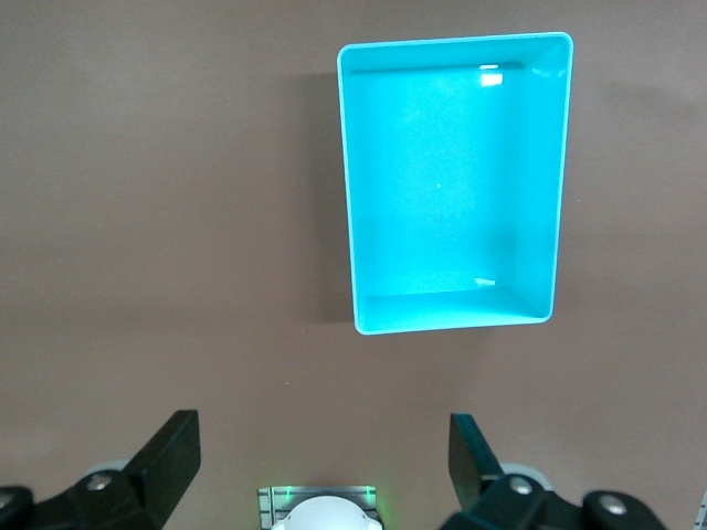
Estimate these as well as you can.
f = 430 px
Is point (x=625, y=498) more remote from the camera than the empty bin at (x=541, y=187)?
nope

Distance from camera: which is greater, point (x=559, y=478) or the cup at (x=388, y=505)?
I'd need a view that shows the cup, and this one doesn't.

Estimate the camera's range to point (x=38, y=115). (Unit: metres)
0.534 meters

